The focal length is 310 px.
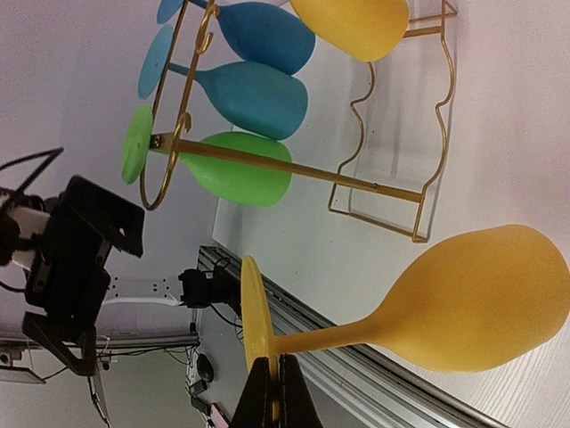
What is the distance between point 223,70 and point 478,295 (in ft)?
0.941

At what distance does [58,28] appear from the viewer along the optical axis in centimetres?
53.4

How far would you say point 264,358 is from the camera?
89mm

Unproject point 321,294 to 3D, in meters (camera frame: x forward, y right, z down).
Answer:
(0.525, 0.076, 0.141)

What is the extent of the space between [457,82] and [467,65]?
0.029m

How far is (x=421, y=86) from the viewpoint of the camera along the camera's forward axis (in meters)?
0.388

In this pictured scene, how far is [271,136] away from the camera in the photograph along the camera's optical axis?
0.330m

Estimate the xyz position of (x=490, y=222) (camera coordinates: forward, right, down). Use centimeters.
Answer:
(30.4, 25.0, 0.9)

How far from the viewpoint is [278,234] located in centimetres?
64.5

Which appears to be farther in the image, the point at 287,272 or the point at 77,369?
the point at 287,272

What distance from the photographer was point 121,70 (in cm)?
66.1

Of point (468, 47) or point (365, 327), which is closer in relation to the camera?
point (365, 327)

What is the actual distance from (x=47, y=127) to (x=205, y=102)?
17.26 inches

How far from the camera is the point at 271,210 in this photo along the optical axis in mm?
676

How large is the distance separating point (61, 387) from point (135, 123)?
1.070 metres

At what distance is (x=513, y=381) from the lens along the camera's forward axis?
0.247 m

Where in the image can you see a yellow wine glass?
(481, 302)

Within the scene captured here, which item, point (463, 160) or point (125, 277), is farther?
point (125, 277)
